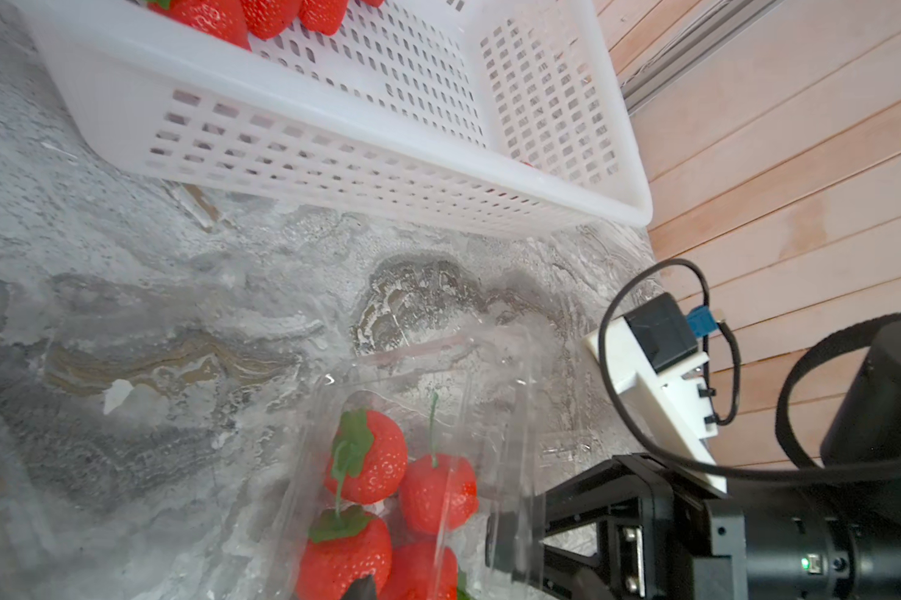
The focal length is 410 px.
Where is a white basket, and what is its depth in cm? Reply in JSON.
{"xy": [401, 79], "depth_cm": 29.4}
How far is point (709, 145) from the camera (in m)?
0.62
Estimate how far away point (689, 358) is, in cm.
18.9
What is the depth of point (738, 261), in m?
0.61
